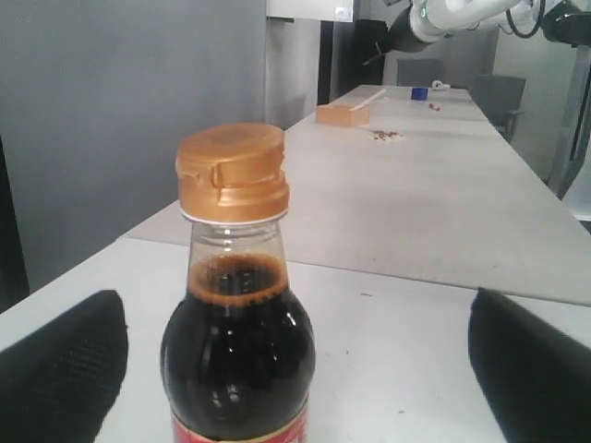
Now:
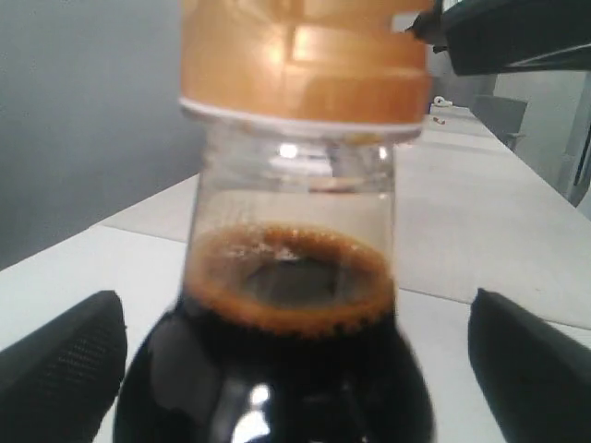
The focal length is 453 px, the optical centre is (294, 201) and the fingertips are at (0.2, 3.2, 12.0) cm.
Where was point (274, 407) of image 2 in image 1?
[232, 338]
